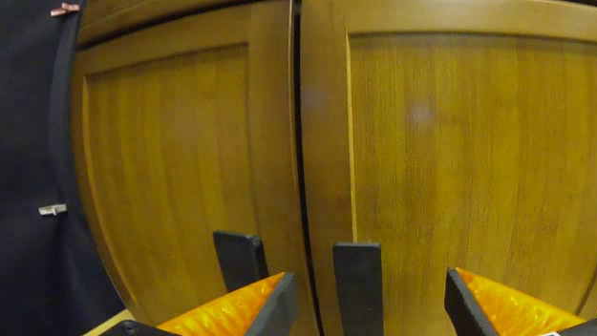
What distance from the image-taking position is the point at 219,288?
256mm

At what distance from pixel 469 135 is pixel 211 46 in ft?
0.639

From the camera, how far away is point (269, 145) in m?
0.208

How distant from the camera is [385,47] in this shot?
0.170 m

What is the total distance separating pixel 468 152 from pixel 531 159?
46 millimetres

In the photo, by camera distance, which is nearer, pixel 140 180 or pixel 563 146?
pixel 563 146

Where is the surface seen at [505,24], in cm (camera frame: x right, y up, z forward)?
(12.8, 10.4, 14.1)

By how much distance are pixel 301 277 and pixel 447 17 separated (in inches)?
9.27

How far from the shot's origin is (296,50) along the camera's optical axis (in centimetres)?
19.0

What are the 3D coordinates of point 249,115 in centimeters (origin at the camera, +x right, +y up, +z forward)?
(-3.5, 4.1, 20.8)

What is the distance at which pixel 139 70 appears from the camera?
0.231 m

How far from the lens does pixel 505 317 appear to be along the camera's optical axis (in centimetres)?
8.0

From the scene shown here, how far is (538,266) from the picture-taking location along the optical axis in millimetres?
170

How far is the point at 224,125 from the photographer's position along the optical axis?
0.707 ft

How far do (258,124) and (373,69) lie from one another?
88mm

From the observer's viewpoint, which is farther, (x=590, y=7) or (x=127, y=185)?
(x=127, y=185)

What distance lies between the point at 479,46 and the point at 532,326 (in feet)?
0.582

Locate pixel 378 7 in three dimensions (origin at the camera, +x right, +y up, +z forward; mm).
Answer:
(47, 116, 165)

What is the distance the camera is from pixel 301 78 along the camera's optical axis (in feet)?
0.628

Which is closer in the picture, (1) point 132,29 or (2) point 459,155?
(2) point 459,155

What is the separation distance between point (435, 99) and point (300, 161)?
10.0 centimetres
